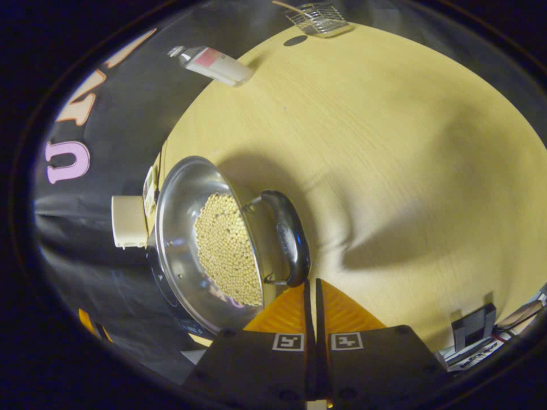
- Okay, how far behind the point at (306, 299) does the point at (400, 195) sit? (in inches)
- 1.3 inches.
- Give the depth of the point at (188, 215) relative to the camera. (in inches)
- Close to 12.1 inches.
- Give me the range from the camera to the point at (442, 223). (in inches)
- It's roughly 4.3 inches from the lens.
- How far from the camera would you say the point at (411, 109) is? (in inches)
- 5.0 inches, roughly.
